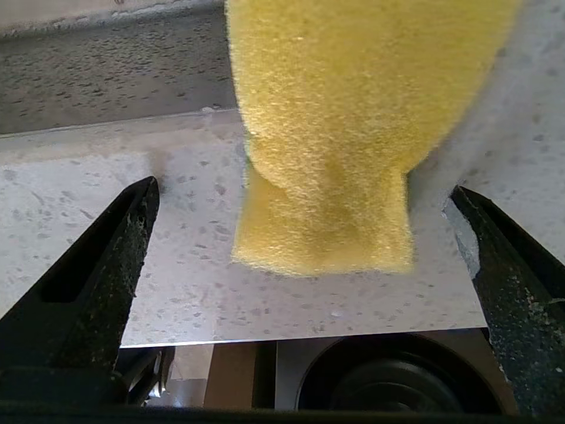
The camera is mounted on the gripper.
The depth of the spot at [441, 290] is 6.2 in.
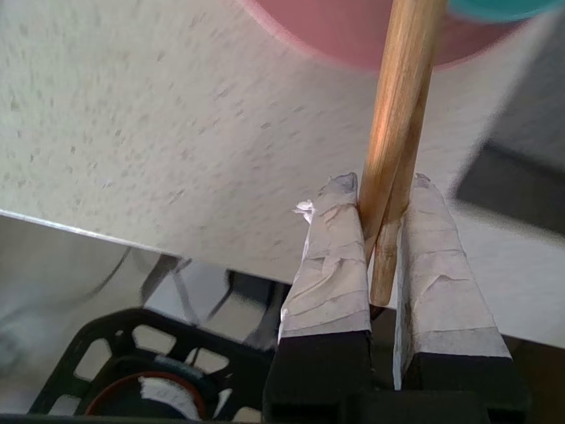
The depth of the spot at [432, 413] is 2.4 in.
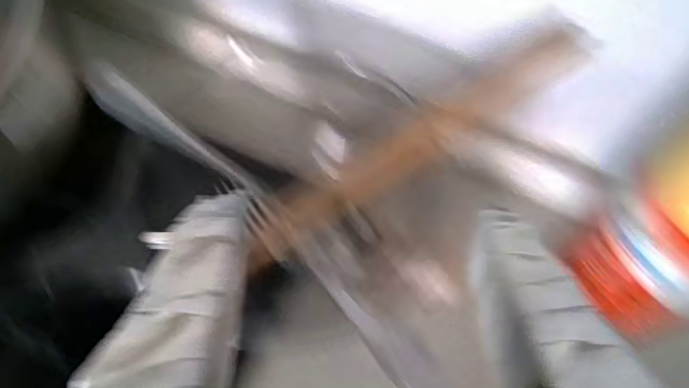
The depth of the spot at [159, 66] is 18.2 in.
